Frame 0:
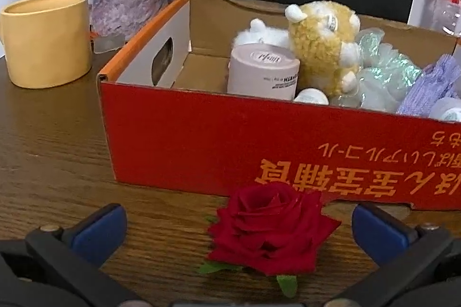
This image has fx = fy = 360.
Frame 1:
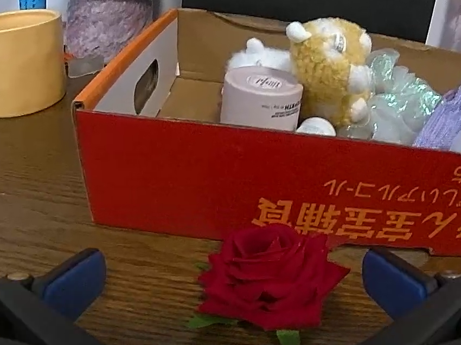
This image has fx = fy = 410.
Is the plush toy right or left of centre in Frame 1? Right
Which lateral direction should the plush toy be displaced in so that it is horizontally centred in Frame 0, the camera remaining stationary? Left
